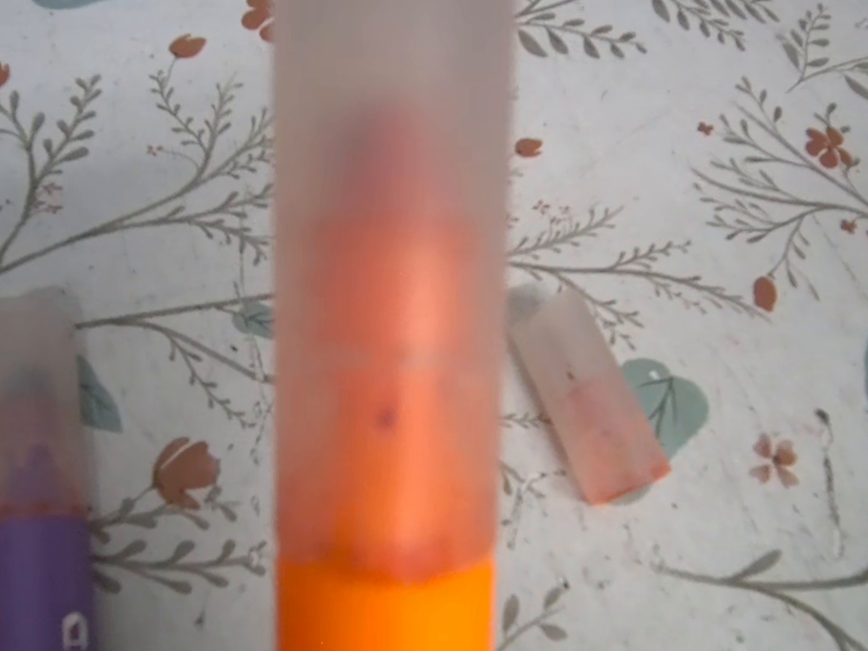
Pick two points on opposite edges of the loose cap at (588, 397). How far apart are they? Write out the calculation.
Actual span ~ 1.6 cm
Edges: (548, 418), (623, 379)
Apparent span = sqrt((623 - 548)**2 + (418 - 379)**2) = 85 px
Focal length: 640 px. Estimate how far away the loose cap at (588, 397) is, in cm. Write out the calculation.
Distance = focal length * actual span / apparent span = 640 * 1.6 / 85 = 12.0 cm
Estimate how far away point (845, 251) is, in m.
0.150
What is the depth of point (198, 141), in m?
0.141
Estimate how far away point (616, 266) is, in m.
0.141
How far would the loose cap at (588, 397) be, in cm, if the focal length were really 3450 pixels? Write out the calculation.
Distance = focal length * actual span / apparent span = 3450 * 1.6 / 85 = 64.9 cm
